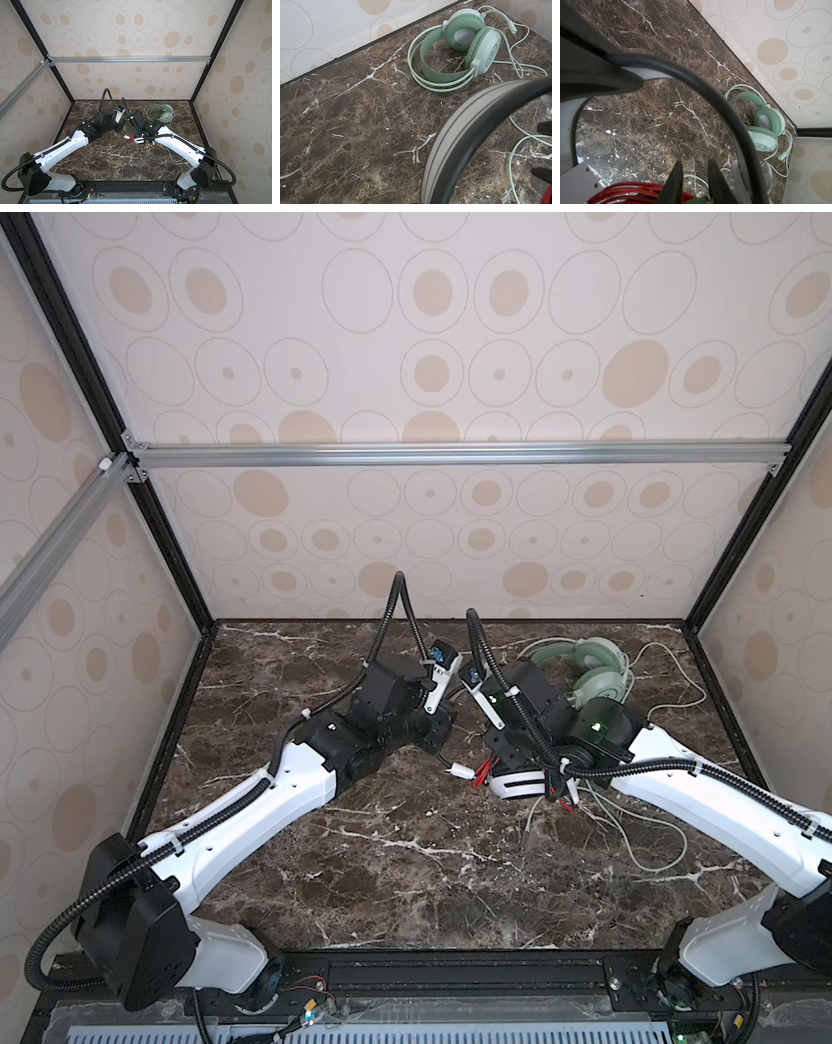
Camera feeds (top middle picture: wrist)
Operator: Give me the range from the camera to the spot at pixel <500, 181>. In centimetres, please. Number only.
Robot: 31
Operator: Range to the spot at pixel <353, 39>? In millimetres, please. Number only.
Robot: 524
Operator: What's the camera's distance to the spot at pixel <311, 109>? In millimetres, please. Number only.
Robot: 410
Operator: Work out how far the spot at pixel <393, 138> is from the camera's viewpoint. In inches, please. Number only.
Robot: 14
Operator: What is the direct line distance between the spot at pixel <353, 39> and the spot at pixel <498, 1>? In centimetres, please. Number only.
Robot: 55
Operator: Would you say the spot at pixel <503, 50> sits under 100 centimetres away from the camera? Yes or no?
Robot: Yes.
